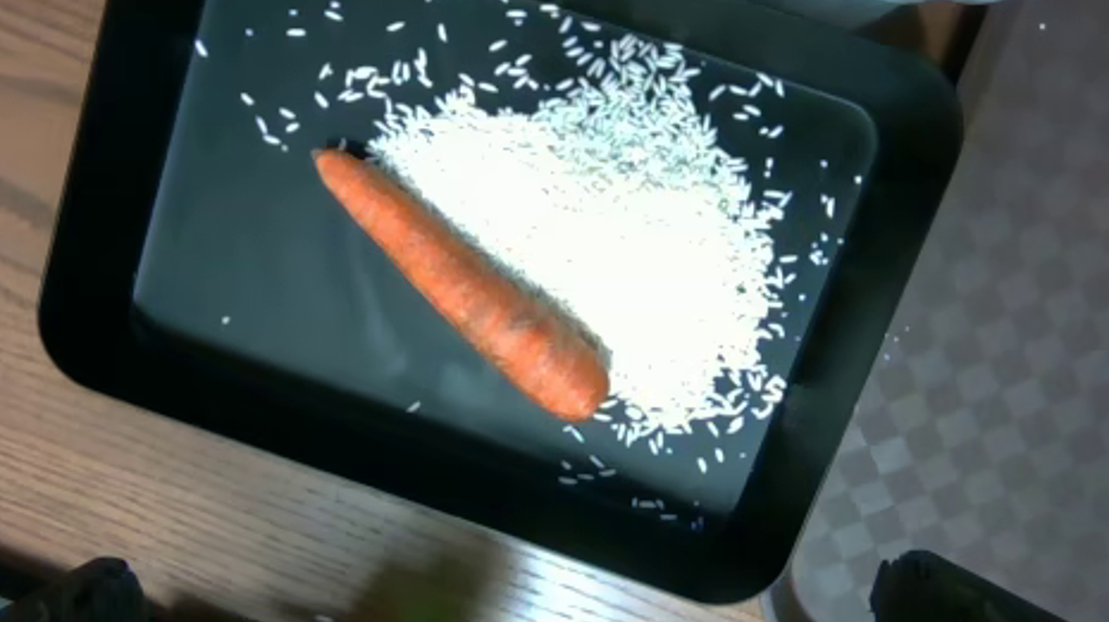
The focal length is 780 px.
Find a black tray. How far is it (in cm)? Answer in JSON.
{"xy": [242, 377], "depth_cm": 30.3}
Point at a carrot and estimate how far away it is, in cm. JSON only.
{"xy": [528, 341], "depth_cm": 26.3}
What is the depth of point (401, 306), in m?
0.293
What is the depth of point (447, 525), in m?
0.305
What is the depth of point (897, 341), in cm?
27.5
